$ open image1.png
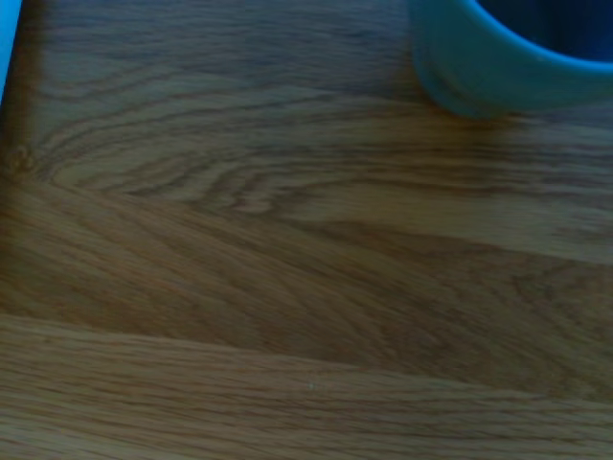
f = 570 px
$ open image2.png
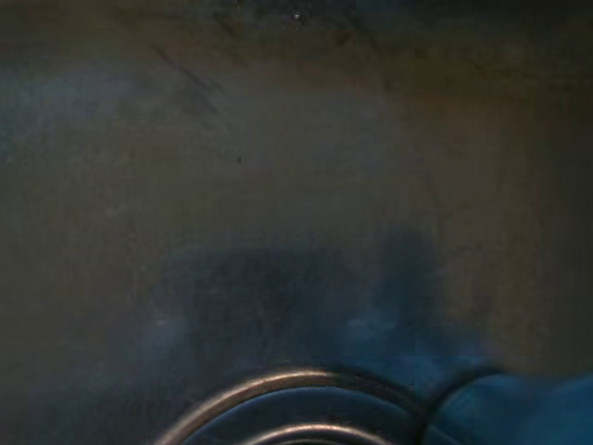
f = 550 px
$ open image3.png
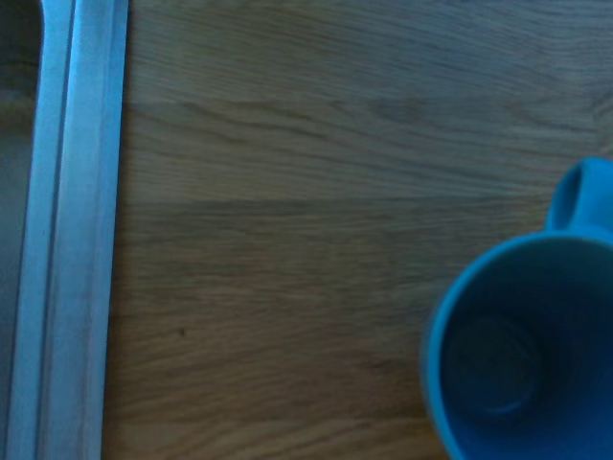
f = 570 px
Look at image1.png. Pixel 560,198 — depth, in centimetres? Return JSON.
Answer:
{"answer_cm": 28.6}
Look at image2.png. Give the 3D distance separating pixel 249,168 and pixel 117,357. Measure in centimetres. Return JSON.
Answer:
{"answer_cm": 6.3}
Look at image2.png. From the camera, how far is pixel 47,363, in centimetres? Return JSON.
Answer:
{"answer_cm": 14.7}
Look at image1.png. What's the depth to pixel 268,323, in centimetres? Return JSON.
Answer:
{"answer_cm": 28.6}
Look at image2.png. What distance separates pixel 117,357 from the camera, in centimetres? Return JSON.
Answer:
{"answer_cm": 15.0}
